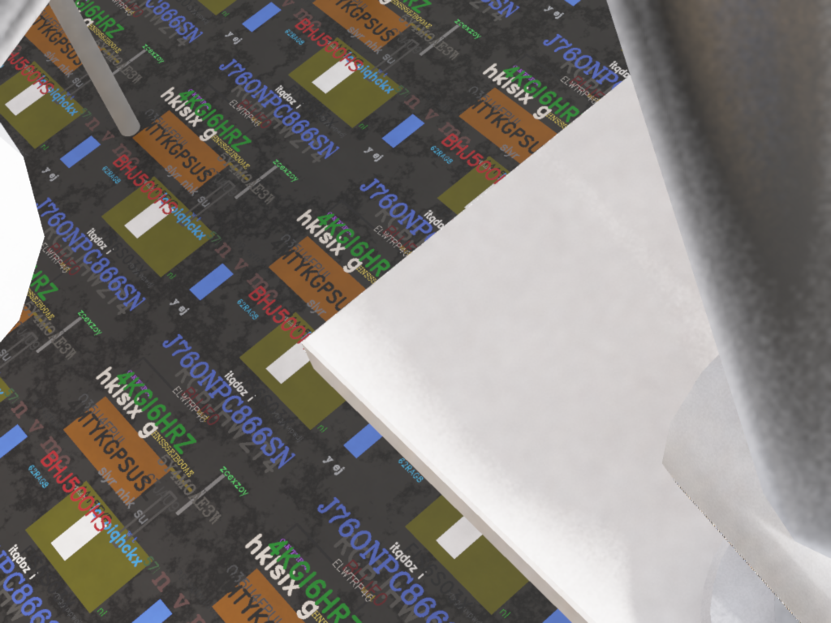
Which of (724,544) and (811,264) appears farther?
(724,544)

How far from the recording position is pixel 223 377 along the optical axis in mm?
1842

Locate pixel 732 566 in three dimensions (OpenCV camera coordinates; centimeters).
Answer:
(12.5, 10.1, 61.4)

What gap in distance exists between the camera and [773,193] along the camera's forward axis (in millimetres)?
291

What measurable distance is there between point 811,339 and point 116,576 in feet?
4.837

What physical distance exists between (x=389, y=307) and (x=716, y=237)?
0.445 meters

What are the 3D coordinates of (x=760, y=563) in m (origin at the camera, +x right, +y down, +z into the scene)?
(0.110, 0.081, 0.497)

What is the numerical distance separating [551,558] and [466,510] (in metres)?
0.053

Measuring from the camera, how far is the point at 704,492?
511 mm

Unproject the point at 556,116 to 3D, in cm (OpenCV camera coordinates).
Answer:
(17.8, -24.6, 196.0)

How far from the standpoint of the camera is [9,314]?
33.4 centimetres

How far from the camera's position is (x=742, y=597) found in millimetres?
606

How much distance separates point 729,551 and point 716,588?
17mm

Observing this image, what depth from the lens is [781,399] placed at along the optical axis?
1.242ft

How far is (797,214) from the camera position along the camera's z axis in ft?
0.969

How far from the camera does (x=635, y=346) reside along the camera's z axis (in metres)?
0.719

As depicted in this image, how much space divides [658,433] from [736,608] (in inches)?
4.27

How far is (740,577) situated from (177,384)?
130.5cm

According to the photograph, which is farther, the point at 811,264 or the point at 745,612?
the point at 745,612

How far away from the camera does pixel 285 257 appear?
1.923 metres

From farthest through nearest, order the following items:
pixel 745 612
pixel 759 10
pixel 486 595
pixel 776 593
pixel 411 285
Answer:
pixel 486 595
pixel 411 285
pixel 745 612
pixel 776 593
pixel 759 10

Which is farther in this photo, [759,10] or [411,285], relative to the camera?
[411,285]

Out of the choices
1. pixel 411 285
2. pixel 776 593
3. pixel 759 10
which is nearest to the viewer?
pixel 759 10
